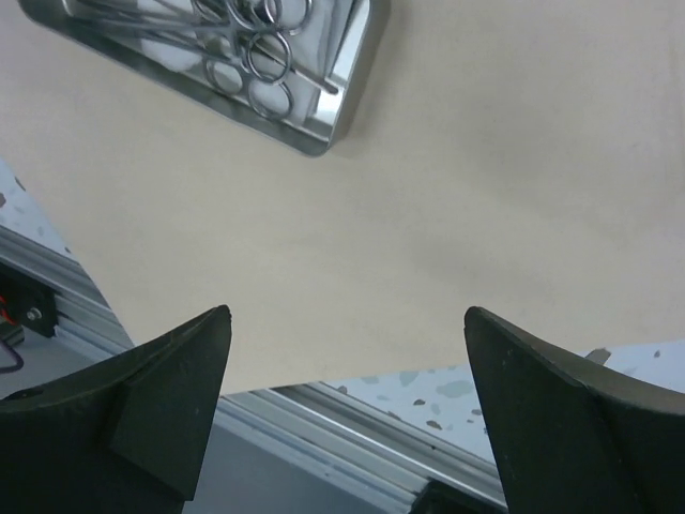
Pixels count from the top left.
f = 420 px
Is distance camera to the point at <149, 197> smaller than 600mm?
Answer:
Yes
how far is it the point at <567, 223> to the point at <151, 397>
Tell me briefly.
Answer:
Estimated: 216mm.
Depth to the point at <81, 195>, please. Tell me briefly.
Answer:
337mm, roughly.
How far is the point at <252, 331> from me, looking through this camera? Tell me briefly.
Answer:
I'd say 348mm.
the point at <151, 397> vs the point at <268, 418>, which is further away
Tell me briefly.
Answer:
the point at <268, 418>
Is the point at <379, 105> less than 120mm from the camera?
Answer:
No
Please compute the straight-line distance between the point at <379, 105> and the point at <252, 331>. Tell me briefly.
Answer:
210mm or so.
is the point at <567, 223> further away than 400mm from cam
Answer:
No
